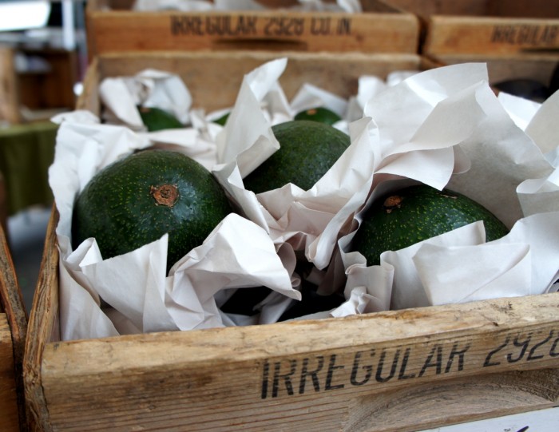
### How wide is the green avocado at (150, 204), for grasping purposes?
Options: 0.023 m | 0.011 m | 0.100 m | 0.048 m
0.100 m

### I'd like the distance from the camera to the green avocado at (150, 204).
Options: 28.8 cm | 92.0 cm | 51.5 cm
51.5 cm

